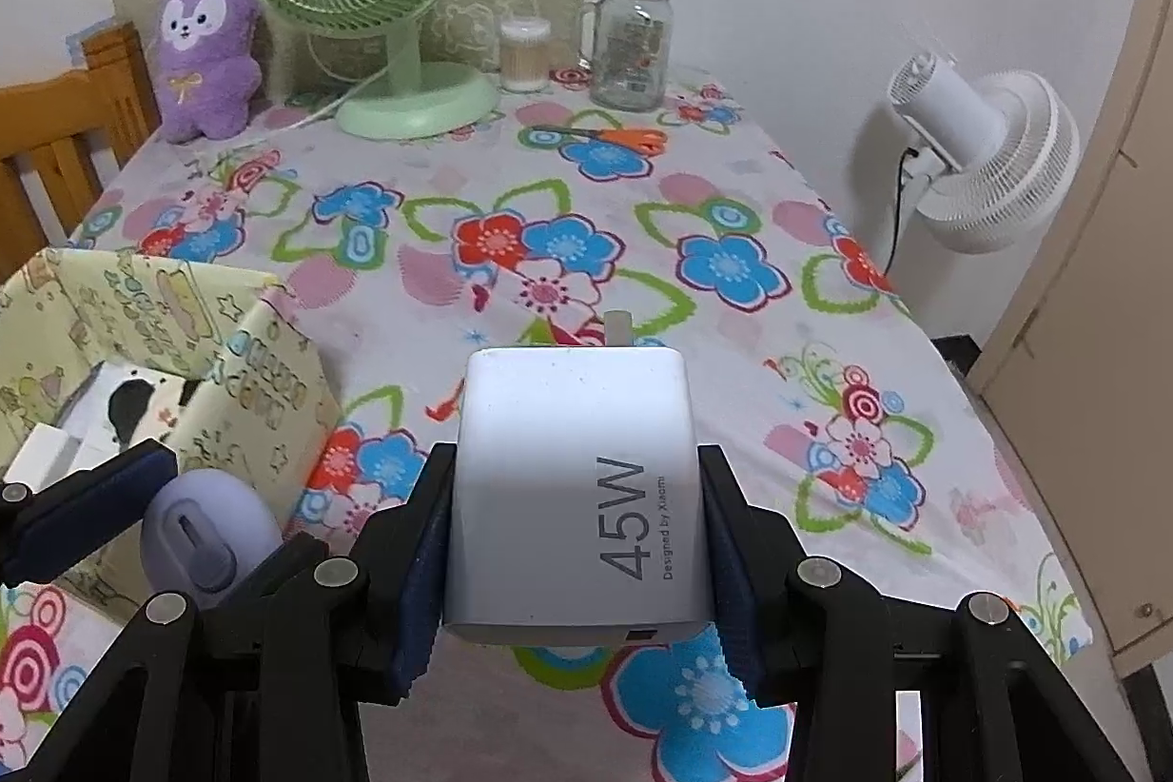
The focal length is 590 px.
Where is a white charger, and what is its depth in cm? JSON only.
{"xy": [578, 542], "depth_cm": 9.2}
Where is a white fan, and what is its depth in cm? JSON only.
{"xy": [996, 165], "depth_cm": 58.8}
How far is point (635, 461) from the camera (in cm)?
10.1
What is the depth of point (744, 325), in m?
0.352
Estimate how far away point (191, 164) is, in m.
0.490
